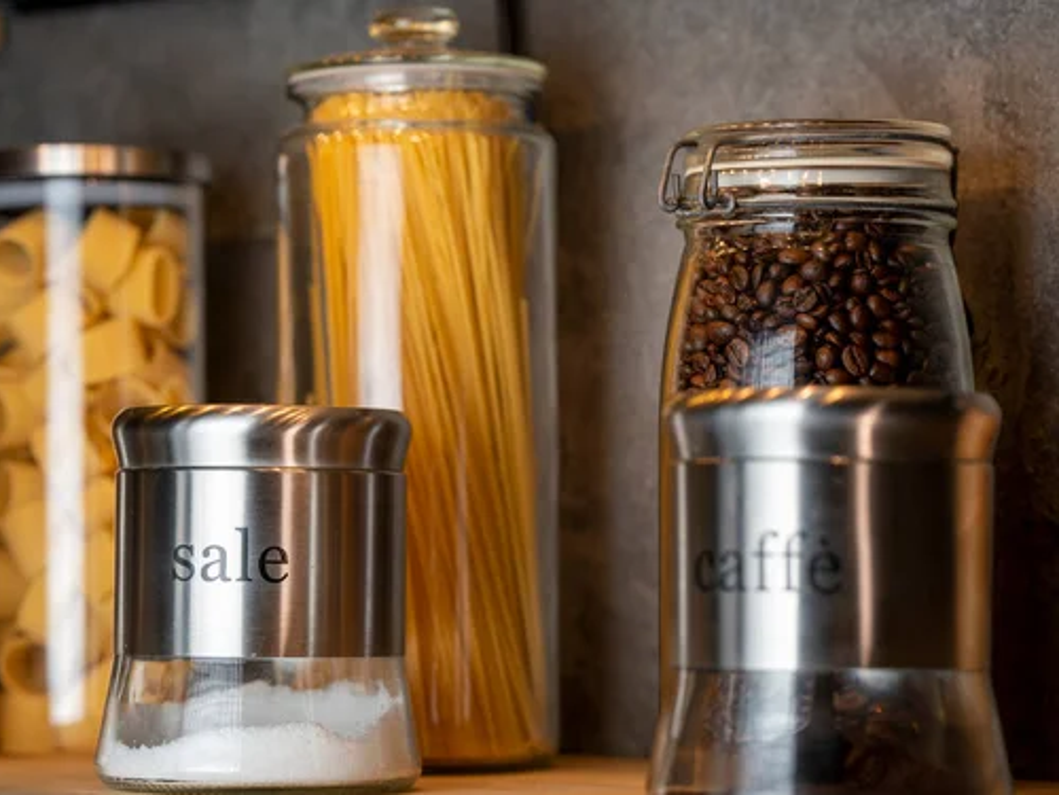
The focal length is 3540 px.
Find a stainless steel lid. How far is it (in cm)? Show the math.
Position in the image: (833, 528)
Edge pixels: (663, 541), (990, 520)
Size in the image = sqrt((990 - 663)^2 + (541 - 520)^2) = 328 px
Real size ≈ 10.1 cm
Distance = focal length * real size / size in the image = 3540 * 10.1 / 328 = 109.0 cm
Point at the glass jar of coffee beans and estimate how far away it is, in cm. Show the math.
Position in the image: (816, 257)
Edge pixels: (685, 251), (952, 266)
Size in the image = sqrt((952 - 685)^2 + (266 - 251)^2) = 267 px
Real size ≈ 9.1 cm
Distance = focal length * real size / size in the image = 3540 * 9.1 / 267 = 120.7 cm
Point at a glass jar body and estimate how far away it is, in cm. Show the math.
Position in the image: (458, 372)
Edge pixels: (395, 98), (509, 760)
Size in the image = sqrt((509 - 395)^2 + (760 - 98)^2) = 672 px
Real size ≈ 25.2 cm
Distance = focal length * real size / size in the image = 3540 * 25.2 / 672 = 132.8 cm
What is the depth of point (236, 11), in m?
1.538
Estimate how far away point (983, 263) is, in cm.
131.8
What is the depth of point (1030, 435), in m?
1.306
